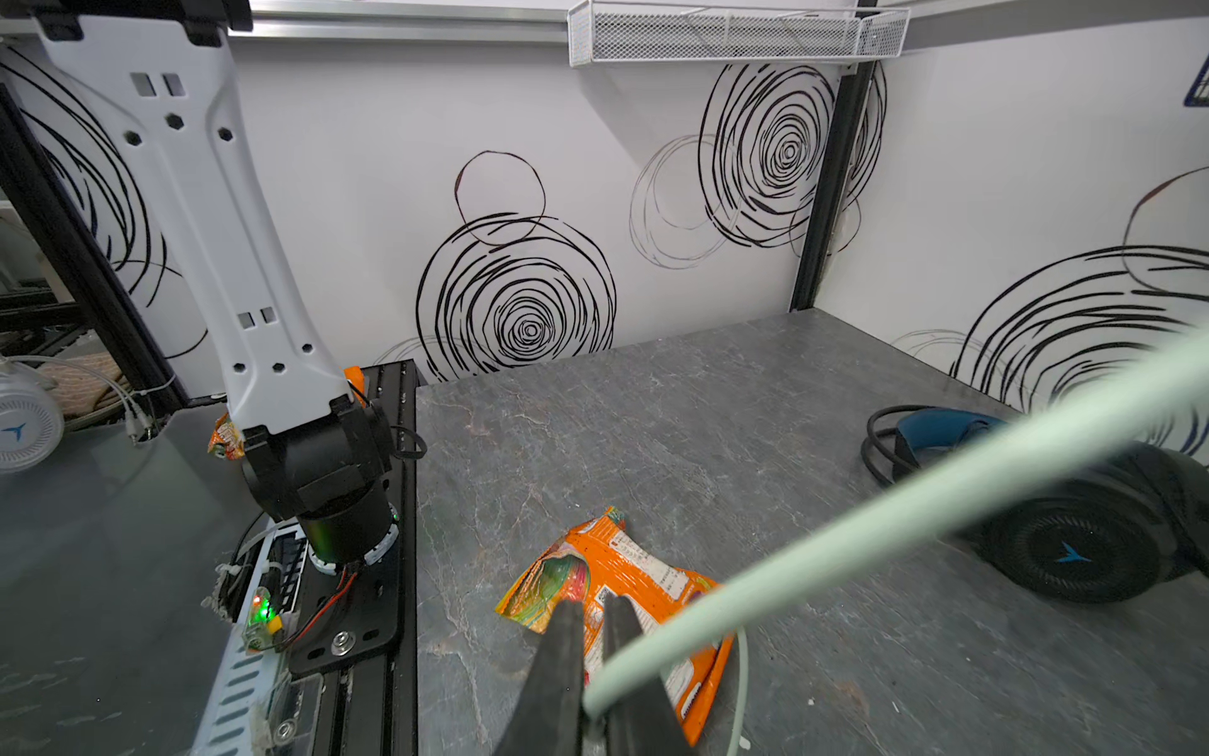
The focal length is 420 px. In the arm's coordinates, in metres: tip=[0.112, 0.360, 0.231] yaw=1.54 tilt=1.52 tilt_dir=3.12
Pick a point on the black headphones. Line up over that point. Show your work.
Black headphones: at (1078, 523)
Where the gripper would land: below the picture
Gap right in the picture ≈ 0.341 m
Gap up in the picture ≈ 0.149 m
Picture right, in the arm's axes = (cos(yaw), sin(yaw)) = (cos(1.54), sin(1.54)) = (0.031, 1.000)
Picture up, in the arm's axes = (-sin(yaw), cos(yaw)) = (-1.000, 0.031)
Move = gap right × picture right + gap up × picture up = 0.341 × (0.031, 1.000) + 0.149 × (-1.000, 0.031) = (-0.138, 0.346) m
New position = tip + move = (0.112, 0.360) + (-0.138, 0.346) = (-0.026, 0.706) m
Length of the move = √((-0.138)² + 0.346²) = 0.373 m
Lined up before the move (within 0.02 m)? 0.373 ≥ 0.02, so no
